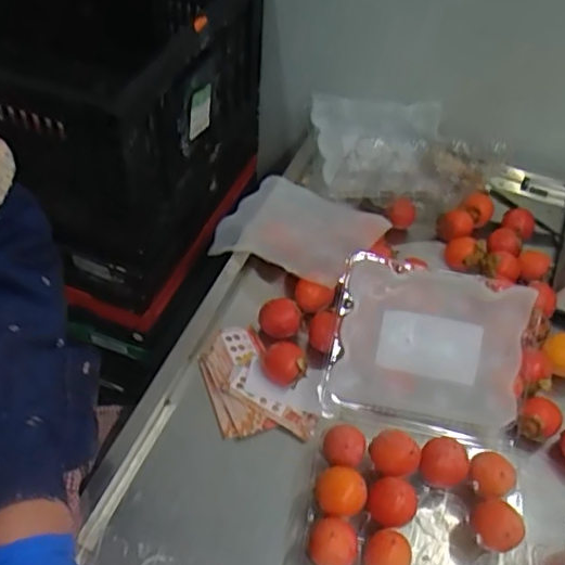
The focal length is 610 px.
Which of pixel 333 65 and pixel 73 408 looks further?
pixel 333 65

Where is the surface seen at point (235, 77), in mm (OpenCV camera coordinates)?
(-65, -282, 846)

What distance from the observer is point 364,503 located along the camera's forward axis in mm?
518

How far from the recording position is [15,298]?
0.365 metres

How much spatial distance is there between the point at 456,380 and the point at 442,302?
0.261 ft

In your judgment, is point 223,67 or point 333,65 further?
point 333,65

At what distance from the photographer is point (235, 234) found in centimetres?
74.3

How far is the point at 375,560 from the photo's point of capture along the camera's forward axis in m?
0.495

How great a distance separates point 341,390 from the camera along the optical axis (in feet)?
1.922

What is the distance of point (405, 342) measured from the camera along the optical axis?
0.611 metres

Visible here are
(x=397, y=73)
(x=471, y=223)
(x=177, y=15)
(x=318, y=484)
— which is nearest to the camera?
(x=318, y=484)

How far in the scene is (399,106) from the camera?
85.3 centimetres

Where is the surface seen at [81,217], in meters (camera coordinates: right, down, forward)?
(-0.232, -0.075, 0.700)

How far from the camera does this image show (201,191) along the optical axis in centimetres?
84.1

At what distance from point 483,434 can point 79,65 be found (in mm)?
778

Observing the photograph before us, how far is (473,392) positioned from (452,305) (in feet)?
0.293

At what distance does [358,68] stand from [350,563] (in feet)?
3.092

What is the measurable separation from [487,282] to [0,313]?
0.439 metres

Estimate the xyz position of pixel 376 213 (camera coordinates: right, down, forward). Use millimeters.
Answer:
(119, -87, 772)

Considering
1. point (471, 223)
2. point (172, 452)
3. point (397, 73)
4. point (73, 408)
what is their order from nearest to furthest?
point (73, 408) → point (172, 452) → point (471, 223) → point (397, 73)

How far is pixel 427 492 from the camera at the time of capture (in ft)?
1.841

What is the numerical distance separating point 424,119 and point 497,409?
45.4 cm
